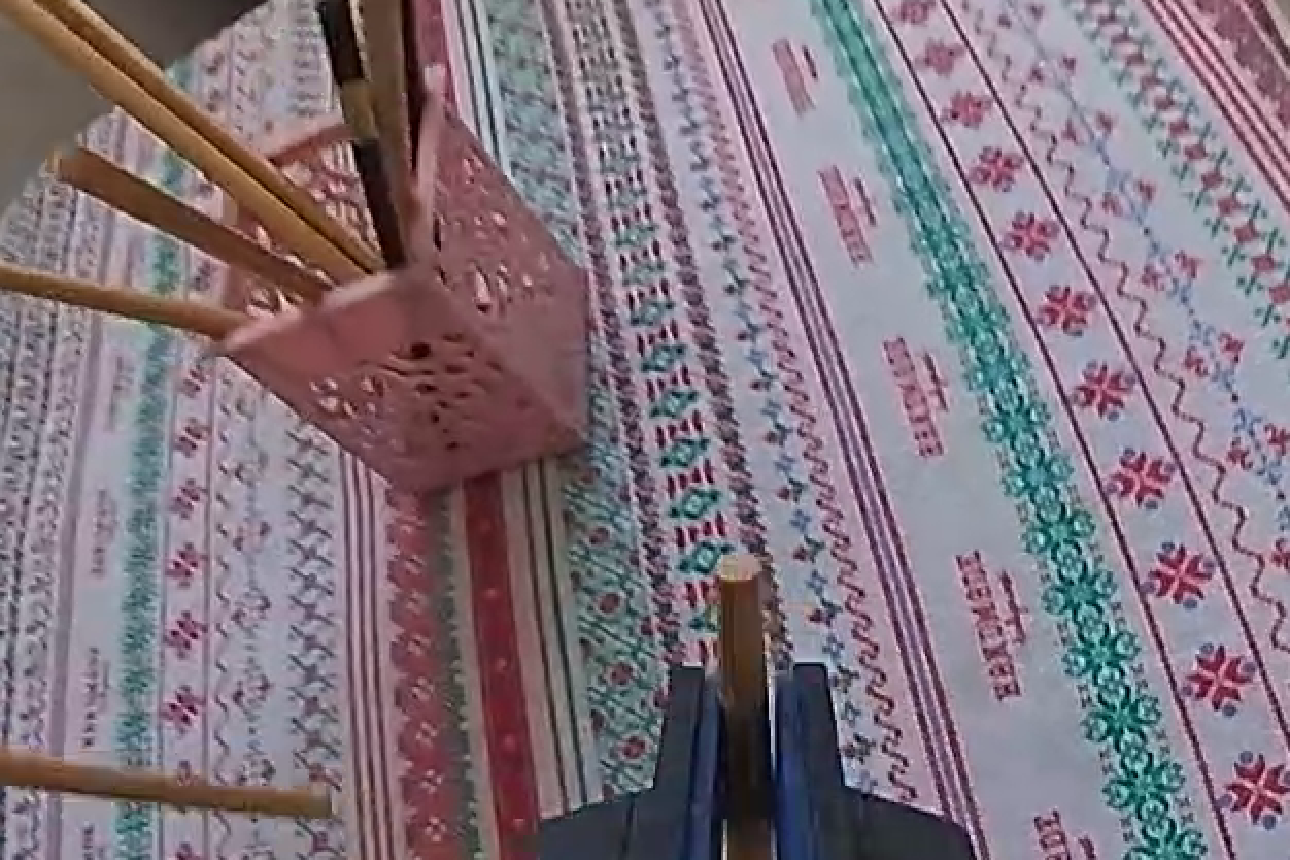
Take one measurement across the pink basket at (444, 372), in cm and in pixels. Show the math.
Real size ≈ 9.0 cm
Opposite edges: (354, 457), (538, 222)
Apparent size = √((538 − 354)² + (457 − 222)²) = 298 px
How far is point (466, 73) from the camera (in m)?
0.499
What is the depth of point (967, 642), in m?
0.308
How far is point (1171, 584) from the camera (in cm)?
29.6
